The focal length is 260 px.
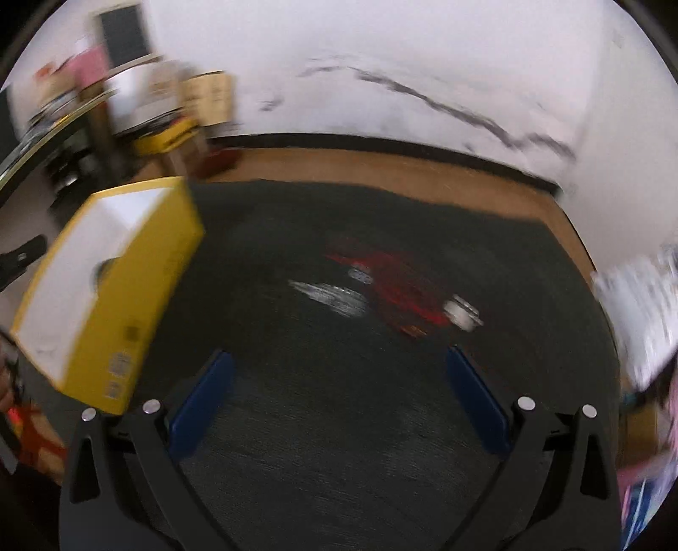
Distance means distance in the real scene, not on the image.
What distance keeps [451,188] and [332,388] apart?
130.5 cm

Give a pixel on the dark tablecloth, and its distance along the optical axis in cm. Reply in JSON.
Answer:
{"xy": [339, 445], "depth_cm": 20.7}

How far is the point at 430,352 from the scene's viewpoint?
26.5cm

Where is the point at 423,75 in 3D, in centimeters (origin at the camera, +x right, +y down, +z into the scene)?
(44.2, -107.2, 102.1)

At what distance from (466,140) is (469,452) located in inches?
62.14

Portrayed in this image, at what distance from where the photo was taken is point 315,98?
123.1 centimetres

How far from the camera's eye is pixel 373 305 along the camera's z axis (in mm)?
302

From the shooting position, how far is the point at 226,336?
0.900 feet

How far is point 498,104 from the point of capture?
1019mm

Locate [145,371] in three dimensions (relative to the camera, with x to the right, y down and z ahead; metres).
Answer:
(-0.240, 0.115, 0.237)

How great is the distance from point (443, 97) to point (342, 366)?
4.850ft

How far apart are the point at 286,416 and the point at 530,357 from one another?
0.295 m

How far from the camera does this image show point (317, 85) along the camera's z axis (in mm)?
1165

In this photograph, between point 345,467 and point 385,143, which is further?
point 385,143

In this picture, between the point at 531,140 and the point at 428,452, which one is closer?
the point at 428,452

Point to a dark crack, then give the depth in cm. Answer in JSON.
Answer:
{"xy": [445, 110], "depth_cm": 115.4}

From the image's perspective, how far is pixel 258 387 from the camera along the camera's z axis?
9.48 inches

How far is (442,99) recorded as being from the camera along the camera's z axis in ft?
3.624

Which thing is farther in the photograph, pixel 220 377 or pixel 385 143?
pixel 385 143

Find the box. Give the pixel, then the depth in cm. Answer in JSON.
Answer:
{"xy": [140, 288], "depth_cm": 24.6}
